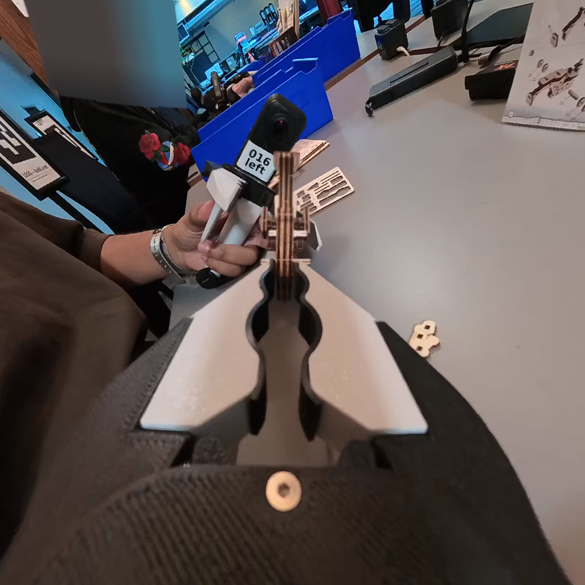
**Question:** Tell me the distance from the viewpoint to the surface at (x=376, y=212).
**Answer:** 31 cm from the camera.

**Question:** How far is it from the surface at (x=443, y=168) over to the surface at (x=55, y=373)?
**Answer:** About 41 cm, straight-line.

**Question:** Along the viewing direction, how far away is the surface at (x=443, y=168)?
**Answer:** I'd say 30 cm.

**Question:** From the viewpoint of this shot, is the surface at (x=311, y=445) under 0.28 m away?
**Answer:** yes

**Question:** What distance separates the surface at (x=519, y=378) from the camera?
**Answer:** About 15 cm.

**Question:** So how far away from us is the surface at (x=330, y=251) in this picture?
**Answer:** The depth is 30 cm.

